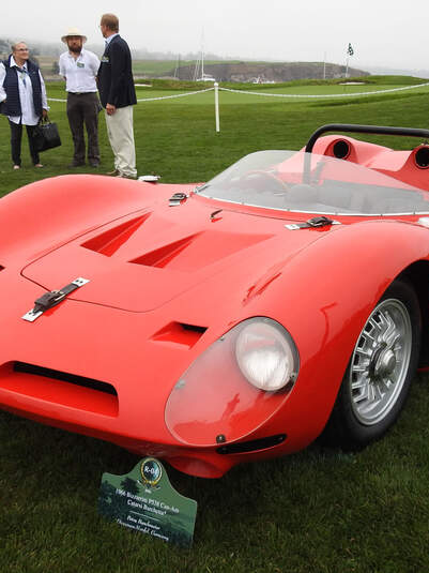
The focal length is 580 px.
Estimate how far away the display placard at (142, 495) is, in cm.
188.6
